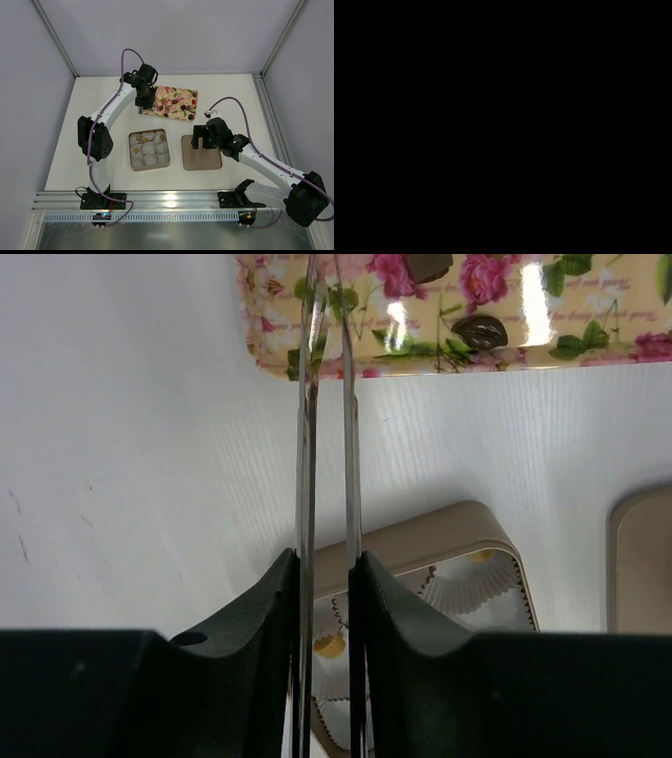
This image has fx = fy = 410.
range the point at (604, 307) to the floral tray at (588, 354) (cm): 2.6
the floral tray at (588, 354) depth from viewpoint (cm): 23.6
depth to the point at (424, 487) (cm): 28.8
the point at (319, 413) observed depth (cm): 26.8
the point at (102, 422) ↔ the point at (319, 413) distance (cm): 14.7
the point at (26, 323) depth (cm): 25.1
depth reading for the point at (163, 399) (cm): 26.8
